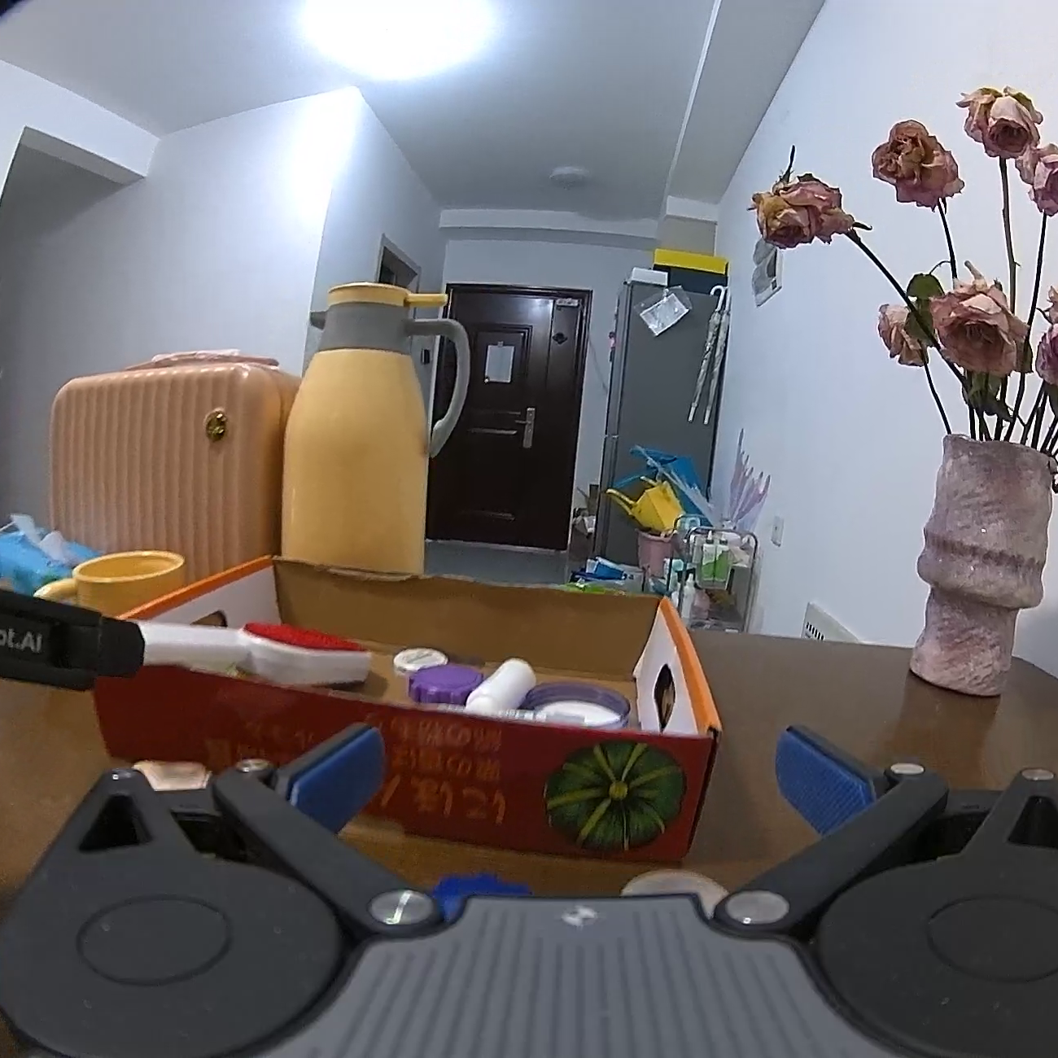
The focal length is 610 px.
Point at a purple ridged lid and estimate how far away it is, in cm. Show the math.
Location: (442, 684)
Edges: (409, 682), (477, 686)
Span in the image = √((477 - 409)² + (686 - 682)²) = 68 px
True span ≈ 4.5 cm
Distance = focal length · true span / span in the image = 610 · 4.5 / 68 = 40.4 cm
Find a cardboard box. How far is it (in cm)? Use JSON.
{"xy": [509, 784], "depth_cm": 24.5}
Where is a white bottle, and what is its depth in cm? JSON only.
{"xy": [509, 681], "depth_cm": 38.1}
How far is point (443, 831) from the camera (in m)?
0.255
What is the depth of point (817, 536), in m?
1.521
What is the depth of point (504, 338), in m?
4.508
